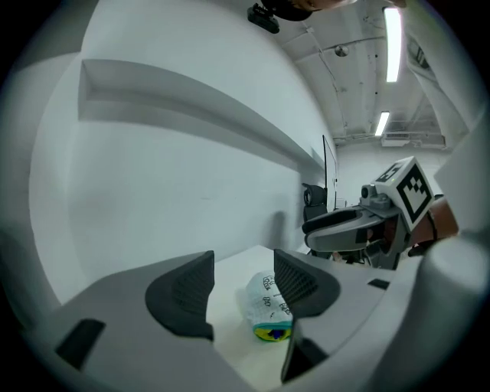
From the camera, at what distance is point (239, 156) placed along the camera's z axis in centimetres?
64.6

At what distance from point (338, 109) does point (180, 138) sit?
11.687 ft

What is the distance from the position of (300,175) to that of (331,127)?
10.340 feet

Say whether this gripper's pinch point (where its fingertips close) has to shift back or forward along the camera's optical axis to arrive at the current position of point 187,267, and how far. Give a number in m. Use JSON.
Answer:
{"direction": "back", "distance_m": 0.047}

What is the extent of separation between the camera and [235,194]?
0.64 m

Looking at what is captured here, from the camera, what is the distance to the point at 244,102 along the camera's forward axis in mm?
440

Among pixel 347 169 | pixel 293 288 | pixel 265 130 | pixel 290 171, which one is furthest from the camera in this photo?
pixel 347 169

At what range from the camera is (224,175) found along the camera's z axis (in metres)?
0.58

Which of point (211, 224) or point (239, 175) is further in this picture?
point (239, 175)

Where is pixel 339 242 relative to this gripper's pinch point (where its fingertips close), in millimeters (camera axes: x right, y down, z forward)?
(113, 8, 5)

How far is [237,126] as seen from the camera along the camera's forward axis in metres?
0.62

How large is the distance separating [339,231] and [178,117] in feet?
2.01

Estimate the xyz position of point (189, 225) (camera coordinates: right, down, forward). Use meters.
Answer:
(-0.235, 0.134, 0.465)

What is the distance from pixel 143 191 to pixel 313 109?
2.37 metres

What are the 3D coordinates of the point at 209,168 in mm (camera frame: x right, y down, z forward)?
(-158, -125, 525)

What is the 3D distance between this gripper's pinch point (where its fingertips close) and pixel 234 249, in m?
0.60

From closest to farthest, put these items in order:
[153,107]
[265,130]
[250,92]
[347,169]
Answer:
[153,107]
[250,92]
[265,130]
[347,169]

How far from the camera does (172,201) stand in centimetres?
41.7

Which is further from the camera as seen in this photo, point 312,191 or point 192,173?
point 312,191

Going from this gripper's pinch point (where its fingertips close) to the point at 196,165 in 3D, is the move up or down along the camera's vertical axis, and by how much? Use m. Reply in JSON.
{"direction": "up", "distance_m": 0.180}

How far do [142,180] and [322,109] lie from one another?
3.62m

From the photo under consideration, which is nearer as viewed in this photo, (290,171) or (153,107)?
(153,107)

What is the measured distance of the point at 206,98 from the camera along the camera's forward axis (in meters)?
0.40

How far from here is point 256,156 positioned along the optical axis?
2.422 ft

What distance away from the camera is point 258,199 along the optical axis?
2.522 ft

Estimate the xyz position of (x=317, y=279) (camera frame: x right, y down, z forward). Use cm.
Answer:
(3.8, 4.4, 4.6)

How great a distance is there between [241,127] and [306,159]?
3.108 ft
